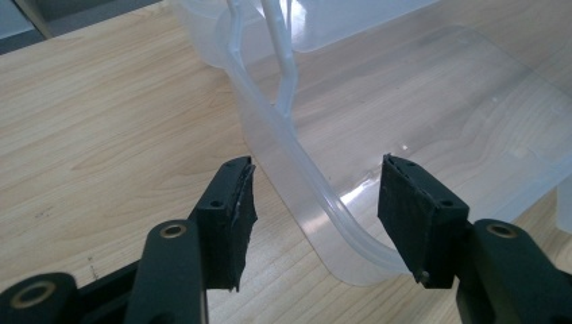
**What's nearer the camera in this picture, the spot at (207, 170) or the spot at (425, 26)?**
the spot at (207, 170)

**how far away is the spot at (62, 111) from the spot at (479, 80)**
approx. 41.5 centimeters

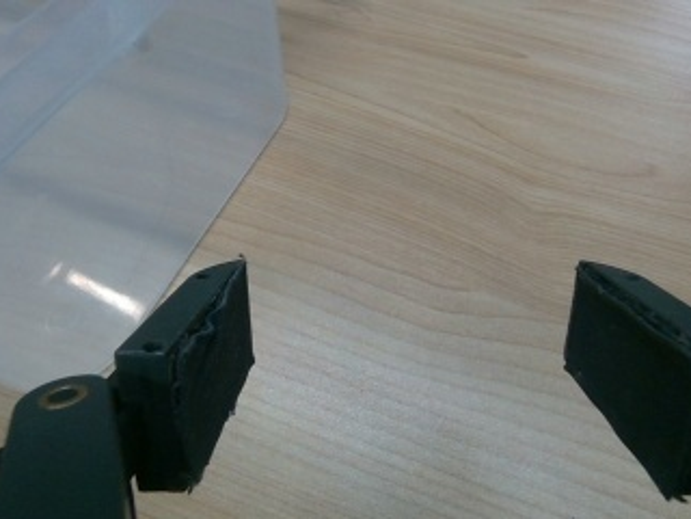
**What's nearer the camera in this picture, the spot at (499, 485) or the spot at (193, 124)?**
the spot at (499, 485)

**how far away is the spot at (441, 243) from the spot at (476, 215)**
approx. 2.2 centimeters

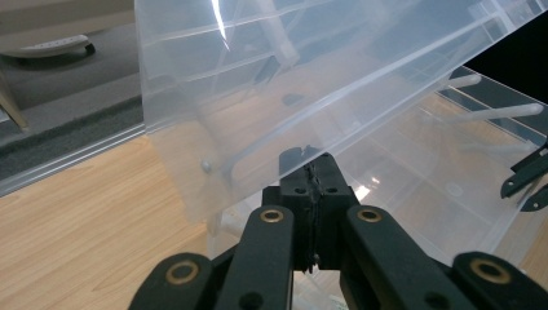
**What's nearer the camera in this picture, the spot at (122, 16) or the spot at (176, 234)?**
the spot at (176, 234)

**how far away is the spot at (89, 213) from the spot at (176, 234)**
approx. 11.1 centimeters

